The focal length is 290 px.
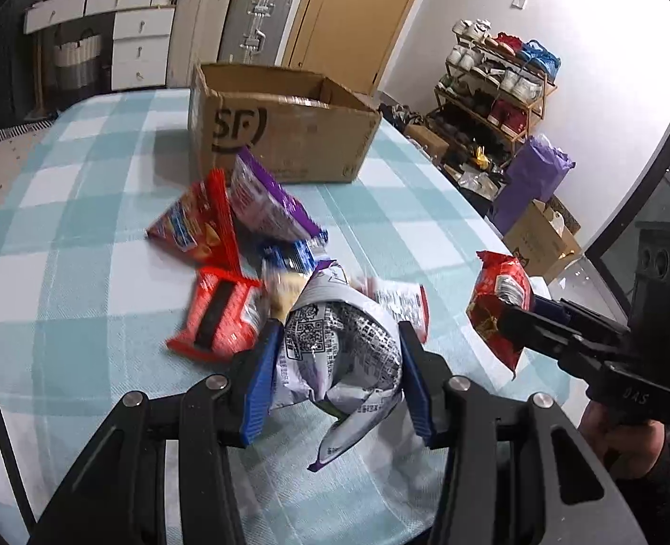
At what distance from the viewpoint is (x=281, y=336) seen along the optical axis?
0.356ft

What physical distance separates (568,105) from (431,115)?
93.9 cm

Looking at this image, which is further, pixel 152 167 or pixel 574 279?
pixel 574 279

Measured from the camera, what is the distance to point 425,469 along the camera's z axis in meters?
0.173

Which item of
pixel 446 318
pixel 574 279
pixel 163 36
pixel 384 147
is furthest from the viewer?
pixel 574 279

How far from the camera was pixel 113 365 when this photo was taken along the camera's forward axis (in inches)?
5.93

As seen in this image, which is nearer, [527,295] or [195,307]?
[527,295]

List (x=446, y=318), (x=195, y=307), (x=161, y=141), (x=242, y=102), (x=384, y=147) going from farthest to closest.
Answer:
(x=384, y=147) > (x=161, y=141) > (x=446, y=318) > (x=242, y=102) > (x=195, y=307)

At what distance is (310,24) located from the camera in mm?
1606

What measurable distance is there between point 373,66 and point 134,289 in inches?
106.67

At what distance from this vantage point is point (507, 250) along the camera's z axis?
40.3cm

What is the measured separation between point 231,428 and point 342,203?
302 mm

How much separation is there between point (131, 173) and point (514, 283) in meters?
0.378

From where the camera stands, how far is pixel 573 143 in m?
1.099

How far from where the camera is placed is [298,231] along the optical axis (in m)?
0.220

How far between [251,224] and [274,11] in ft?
5.393

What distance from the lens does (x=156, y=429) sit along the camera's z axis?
64 mm

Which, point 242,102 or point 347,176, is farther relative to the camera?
point 347,176

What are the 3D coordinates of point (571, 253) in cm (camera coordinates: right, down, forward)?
(105.9, -6.2, 99.1)

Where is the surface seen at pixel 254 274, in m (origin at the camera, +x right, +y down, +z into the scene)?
(-0.067, 0.002, 0.239)

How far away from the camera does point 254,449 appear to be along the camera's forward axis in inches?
6.08

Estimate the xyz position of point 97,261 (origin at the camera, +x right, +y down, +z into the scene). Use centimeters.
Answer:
(-20.4, -0.5, 18.9)

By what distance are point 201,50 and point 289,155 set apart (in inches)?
60.62
